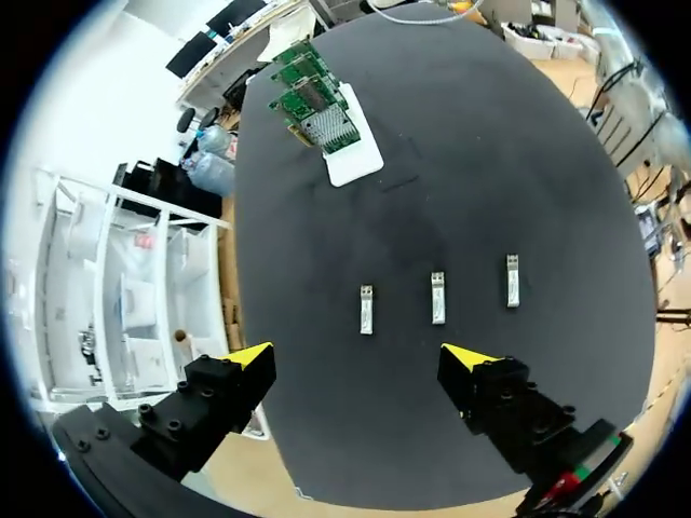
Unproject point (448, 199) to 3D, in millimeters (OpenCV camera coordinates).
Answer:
(112, -78, 251)

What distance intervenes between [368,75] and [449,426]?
0.588 m

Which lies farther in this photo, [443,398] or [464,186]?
[464,186]

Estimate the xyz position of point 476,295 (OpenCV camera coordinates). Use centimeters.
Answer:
(13.3, 3.4, 22.4)

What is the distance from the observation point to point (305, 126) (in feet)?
0.751

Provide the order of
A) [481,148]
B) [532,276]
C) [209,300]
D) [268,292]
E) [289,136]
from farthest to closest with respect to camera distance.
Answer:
[209,300] → [289,136] → [268,292] → [481,148] → [532,276]

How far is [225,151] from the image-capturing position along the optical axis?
145.6cm

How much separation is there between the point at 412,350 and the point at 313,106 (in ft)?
0.967

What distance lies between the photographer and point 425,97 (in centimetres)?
28.0

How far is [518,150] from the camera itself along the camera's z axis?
21.8 cm

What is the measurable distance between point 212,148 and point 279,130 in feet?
4.911

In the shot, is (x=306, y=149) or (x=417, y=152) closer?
(x=417, y=152)

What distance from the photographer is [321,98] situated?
0.193 metres

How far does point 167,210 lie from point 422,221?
59.19 inches

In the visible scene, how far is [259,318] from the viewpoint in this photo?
0.334 metres

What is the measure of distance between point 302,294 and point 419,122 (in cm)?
30.3

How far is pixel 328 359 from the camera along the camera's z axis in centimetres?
27.9

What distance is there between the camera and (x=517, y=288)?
19.9cm

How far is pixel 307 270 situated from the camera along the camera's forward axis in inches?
12.29

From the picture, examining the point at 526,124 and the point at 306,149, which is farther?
the point at 306,149

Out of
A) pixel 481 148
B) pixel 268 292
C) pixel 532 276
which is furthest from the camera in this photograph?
pixel 268 292

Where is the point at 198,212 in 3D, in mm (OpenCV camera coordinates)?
(-1200, -395, 1394)

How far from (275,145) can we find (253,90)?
0.372 m
